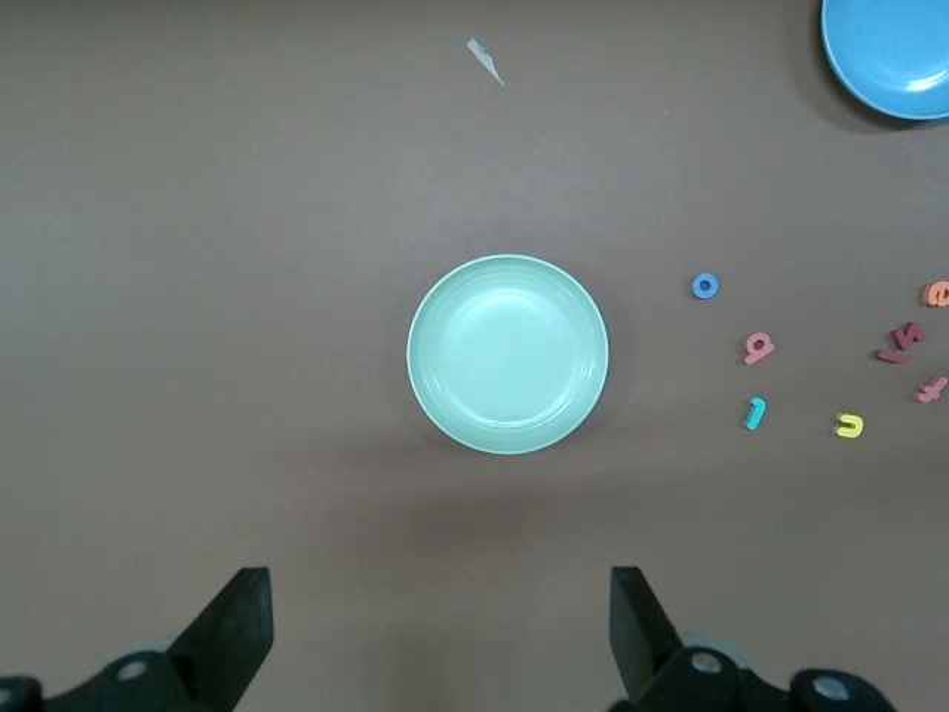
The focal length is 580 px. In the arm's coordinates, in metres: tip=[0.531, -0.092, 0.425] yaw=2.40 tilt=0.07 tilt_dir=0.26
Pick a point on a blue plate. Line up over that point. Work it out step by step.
Blue plate: pixel (509, 349)
Going straight down, the gripper lands at: (484, 363)
Error right in the image ≈ 0.025 m
Error up in the image ≈ 0.014 m
Image right, in the arm's axes = (cos(yaw), sin(yaw)) = (cos(2.40), sin(2.40)) = (-0.737, 0.675)
Image up, in the arm's axes = (-sin(yaw), cos(yaw)) = (-0.675, -0.737)
Move = error right * image right + error up * image up = 0.025 * (-0.737, 0.675) + 0.014 * (-0.675, -0.737) = (-0.028, 0.007) m
Target = tip + move = (0.531, -0.092) + (-0.028, 0.007) = (0.503, -0.085) m
Distance to move = sqrt((-0.028)^2 + 0.007^2) = 0.029 m
Lined up before moving (within 0.02 m)? 0.029 >= 0.02, so no
